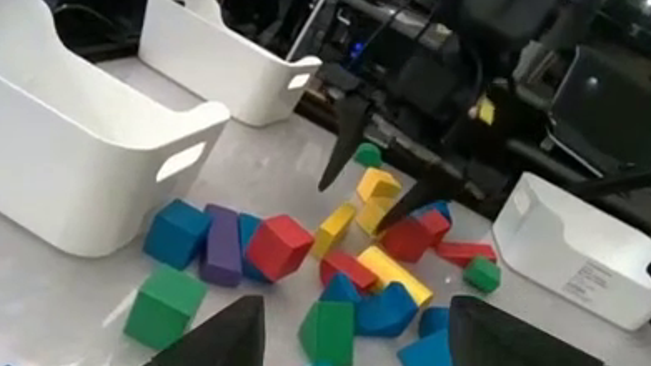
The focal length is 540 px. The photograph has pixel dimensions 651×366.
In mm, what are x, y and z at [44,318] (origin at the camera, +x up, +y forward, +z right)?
(-69, 262, -144)

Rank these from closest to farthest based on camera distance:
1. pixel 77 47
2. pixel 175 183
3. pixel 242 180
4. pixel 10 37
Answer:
pixel 175 183, pixel 10 37, pixel 242 180, pixel 77 47

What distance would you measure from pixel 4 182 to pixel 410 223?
1.141 feet

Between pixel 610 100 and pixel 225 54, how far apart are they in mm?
1392

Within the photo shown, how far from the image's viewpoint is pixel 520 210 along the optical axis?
0.652m

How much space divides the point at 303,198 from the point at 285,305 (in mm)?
170

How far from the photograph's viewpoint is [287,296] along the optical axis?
0.372 m

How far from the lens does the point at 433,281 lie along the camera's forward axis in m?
0.503

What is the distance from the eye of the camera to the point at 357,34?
1.156 metres

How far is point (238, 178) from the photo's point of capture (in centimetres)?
49.3

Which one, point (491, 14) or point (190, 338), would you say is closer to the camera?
point (190, 338)

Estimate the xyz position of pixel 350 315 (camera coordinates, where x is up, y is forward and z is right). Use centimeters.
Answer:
(-8.6, 34.7, 1.6)

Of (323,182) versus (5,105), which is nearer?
(5,105)

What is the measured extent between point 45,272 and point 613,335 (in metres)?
0.566

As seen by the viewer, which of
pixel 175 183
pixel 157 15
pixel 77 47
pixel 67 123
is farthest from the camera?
pixel 157 15

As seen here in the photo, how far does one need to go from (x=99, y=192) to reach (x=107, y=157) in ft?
0.083

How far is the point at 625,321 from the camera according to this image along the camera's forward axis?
62.1 centimetres

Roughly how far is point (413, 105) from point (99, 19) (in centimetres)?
39.8

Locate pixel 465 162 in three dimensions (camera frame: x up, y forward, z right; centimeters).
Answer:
(1.6, 45.8, 11.5)

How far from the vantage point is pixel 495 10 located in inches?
16.11

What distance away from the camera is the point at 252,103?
2.020 feet

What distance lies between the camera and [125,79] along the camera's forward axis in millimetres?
580
